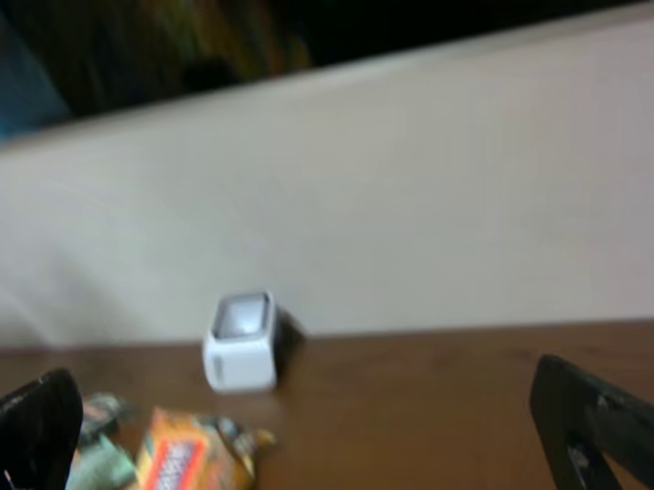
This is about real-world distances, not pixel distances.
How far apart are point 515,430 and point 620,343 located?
0.209 metres

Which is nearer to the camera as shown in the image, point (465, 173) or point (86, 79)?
point (465, 173)

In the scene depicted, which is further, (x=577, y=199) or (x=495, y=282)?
(x=495, y=282)

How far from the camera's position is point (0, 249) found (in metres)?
0.738

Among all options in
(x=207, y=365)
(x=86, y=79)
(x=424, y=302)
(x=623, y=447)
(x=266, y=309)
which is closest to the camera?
(x=623, y=447)

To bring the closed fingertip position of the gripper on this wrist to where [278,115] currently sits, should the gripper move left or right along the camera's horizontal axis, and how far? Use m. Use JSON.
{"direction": "left", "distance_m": 0.060}

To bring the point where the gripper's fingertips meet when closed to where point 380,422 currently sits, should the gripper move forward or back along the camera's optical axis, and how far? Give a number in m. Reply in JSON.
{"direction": "forward", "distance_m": 0.360}

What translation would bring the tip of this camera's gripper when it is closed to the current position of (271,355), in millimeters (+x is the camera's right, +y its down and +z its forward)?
(-62, 101, 444)

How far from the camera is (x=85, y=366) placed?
679 mm

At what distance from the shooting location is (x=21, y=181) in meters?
0.693

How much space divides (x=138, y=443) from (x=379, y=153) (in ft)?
1.483

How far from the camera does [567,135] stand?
54.3cm

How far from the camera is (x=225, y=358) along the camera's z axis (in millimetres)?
541

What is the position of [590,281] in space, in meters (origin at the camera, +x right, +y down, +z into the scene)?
(0.335, 0.046, 0.585)

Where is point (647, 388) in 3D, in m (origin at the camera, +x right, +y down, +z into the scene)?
(0.312, 0.140, 0.451)

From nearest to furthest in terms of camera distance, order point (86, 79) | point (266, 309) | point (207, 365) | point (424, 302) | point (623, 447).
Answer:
1. point (623, 447)
2. point (207, 365)
3. point (266, 309)
4. point (424, 302)
5. point (86, 79)

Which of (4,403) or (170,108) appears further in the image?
(170,108)

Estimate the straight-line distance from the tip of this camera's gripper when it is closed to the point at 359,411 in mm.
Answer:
411

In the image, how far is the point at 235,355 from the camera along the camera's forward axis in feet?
1.767

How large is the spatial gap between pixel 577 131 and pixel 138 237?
2.048 ft

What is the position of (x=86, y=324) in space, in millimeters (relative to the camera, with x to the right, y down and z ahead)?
(-424, 140, 748)

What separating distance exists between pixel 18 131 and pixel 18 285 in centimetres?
31.1

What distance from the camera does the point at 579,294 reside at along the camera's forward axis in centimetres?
59.2

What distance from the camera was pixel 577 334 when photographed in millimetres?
567

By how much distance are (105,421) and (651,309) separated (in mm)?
677

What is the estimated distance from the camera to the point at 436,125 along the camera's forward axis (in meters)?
0.565

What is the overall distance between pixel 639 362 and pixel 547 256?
15.4 centimetres
